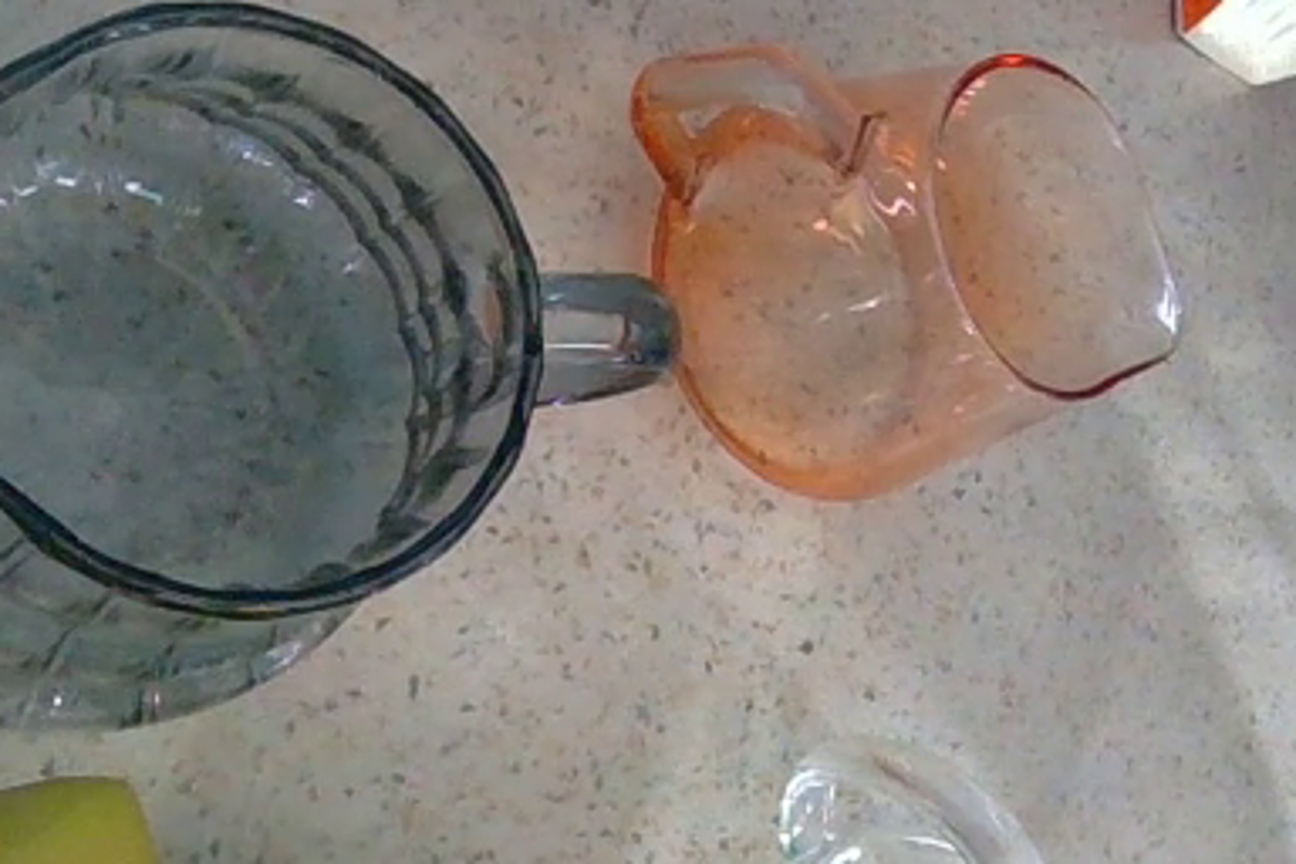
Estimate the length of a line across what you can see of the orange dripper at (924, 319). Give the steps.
True size ≈ 8.6 cm
Opposite edges: (869, 78), (956, 460)
Size in pixels = √((956 − 869)² + (460 − 78)²) = 392 px
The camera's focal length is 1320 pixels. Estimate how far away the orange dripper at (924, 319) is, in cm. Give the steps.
Distance = focal length × true size / size in pixels = 1320 × 8.6 / 392 = 29.0 cm
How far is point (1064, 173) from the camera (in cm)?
28.7
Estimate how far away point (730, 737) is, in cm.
31.0
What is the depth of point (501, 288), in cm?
19.0
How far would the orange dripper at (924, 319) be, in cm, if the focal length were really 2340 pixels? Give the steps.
Distance = focal length × true size / size in pixels = 2340 × 8.6 / 392 = 51.3 cm
